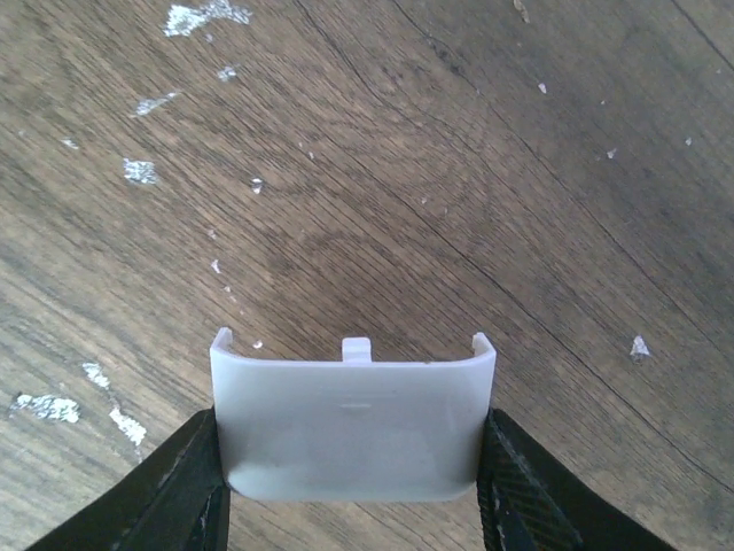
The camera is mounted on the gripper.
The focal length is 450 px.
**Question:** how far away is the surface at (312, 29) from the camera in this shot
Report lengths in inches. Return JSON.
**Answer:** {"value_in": 5.1}

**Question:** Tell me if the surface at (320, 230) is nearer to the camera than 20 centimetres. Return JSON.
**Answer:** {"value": true}

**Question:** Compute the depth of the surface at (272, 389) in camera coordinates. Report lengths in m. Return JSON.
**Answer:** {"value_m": 0.079}

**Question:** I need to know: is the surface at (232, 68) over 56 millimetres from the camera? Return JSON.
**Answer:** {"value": true}

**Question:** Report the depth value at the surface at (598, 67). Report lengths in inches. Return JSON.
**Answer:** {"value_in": 5.9}

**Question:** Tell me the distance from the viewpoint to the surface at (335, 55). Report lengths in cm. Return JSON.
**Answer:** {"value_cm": 13.1}

